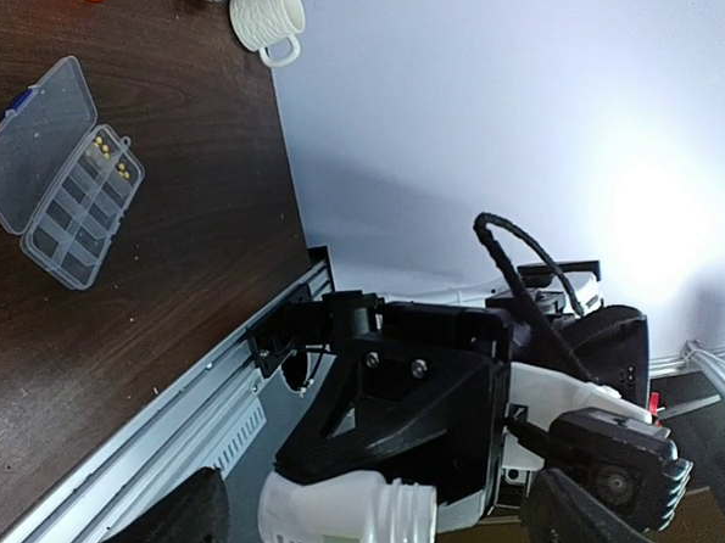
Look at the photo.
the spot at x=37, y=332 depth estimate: 0.223 meters
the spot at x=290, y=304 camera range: 0.574 meters
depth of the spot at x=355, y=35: 0.646 meters
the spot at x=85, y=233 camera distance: 0.258 meters
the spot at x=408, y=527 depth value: 0.091 meters
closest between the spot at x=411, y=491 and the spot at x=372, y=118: The spot at x=411, y=491
